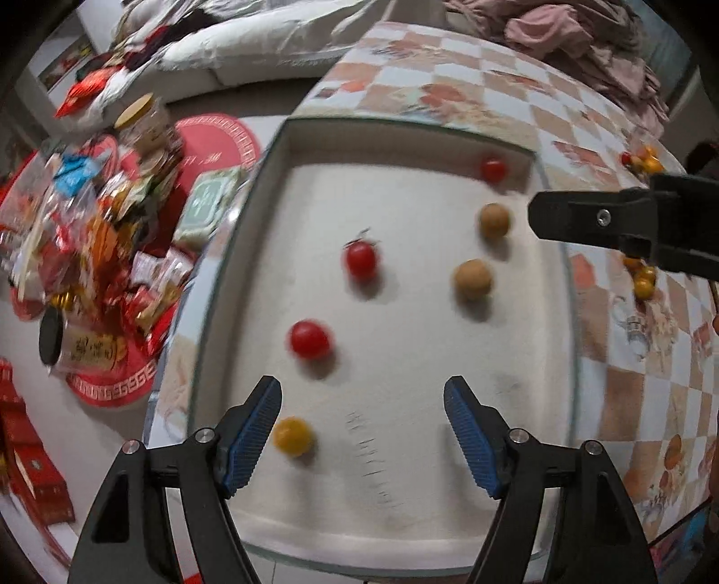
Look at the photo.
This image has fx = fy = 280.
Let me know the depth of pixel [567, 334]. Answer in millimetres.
I'd say 133 mm.
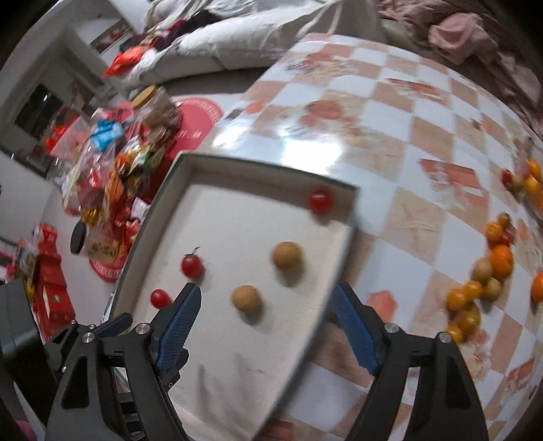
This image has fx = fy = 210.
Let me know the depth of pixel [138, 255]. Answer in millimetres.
I'd say 215 mm.
